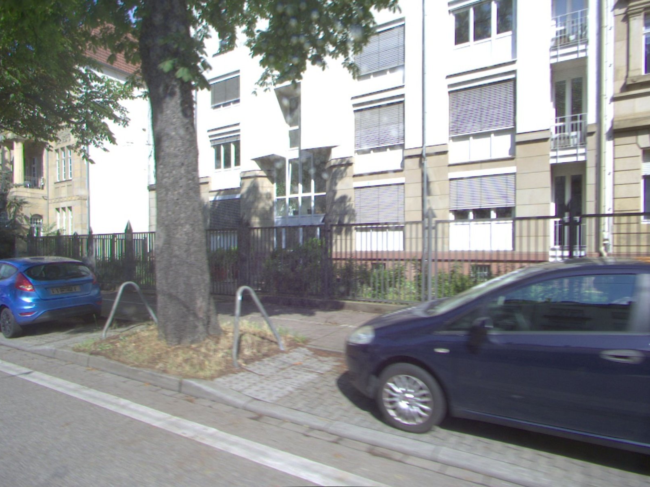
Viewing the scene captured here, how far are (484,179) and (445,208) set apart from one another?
1532mm

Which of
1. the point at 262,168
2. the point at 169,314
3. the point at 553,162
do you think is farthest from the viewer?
the point at 262,168

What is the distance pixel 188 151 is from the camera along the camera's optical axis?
230 inches

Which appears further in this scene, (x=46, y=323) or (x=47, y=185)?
(x=47, y=185)

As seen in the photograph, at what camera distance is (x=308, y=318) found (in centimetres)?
837

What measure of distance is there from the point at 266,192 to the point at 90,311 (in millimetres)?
11155

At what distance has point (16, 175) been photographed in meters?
27.9

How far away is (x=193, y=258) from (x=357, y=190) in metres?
10.8

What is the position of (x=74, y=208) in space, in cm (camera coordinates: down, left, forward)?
(-229, 1699, 2738)

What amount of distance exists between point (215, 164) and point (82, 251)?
7408 mm

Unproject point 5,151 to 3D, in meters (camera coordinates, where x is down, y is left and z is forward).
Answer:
(-6.32, 22.93, 28.98)

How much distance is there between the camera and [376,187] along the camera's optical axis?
1543 cm

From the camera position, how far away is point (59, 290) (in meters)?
7.89

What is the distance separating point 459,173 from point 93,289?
37.1ft

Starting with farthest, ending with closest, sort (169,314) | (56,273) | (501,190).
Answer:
1. (501,190)
2. (56,273)
3. (169,314)

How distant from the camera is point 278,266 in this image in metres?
10.7

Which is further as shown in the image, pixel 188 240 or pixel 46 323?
pixel 46 323

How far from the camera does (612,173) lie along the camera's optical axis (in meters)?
11.4

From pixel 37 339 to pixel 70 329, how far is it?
763mm

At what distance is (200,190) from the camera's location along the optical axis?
237 inches

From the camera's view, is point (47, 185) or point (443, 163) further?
point (47, 185)

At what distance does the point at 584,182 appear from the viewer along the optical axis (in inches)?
488

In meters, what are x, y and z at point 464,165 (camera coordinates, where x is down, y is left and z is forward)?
(-2.56, -4.78, 13.63)
